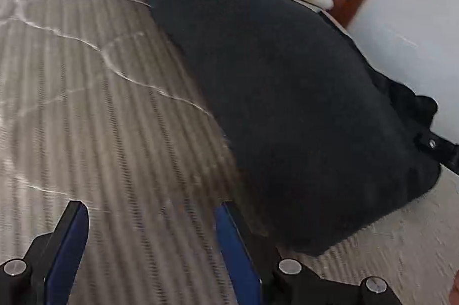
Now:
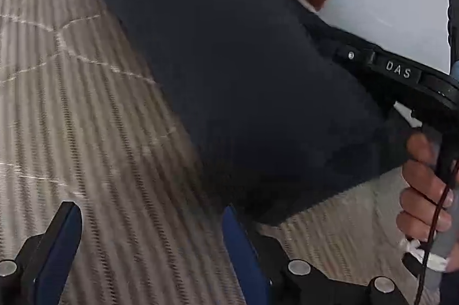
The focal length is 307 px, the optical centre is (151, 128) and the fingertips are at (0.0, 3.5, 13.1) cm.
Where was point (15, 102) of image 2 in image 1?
[64, 126]
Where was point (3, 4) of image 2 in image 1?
[44, 15]
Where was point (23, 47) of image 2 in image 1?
[67, 65]
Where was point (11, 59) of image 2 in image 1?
[56, 77]
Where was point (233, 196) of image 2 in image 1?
[269, 219]
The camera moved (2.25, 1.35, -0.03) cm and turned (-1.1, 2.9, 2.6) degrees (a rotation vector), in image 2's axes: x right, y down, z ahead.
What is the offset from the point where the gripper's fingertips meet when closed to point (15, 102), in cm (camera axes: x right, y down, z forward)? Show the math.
Same point in image 1: (64, 126)
Lens distortion: too large to triangulate
Depth ≈ 17.2 cm
Right of the camera ≈ -8.3 cm
Down from the camera ≈ -1.6 cm
From the fingertips = (right, down, depth) − fingertips = (-8.3, -1.6, 17.2) − (0.0, 3.5, 13.1) = (-8.3, -5.1, 4.1) cm
Is that point where the fingertips would close? no
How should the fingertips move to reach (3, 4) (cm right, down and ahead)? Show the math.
Same point in image 1: (44, 15)
Lens distortion: too large to triangulate
Depth ≈ 23.4 cm
Right of the camera ≈ -13.2 cm
Down from the camera ≈ -11.0 cm
From the fingertips = (right, down, depth) − fingertips = (-13.2, -11.0, 23.4) − (0.0, 3.5, 13.1) = (-13.2, -14.5, 10.3) cm
Is that point where the fingertips would close? no
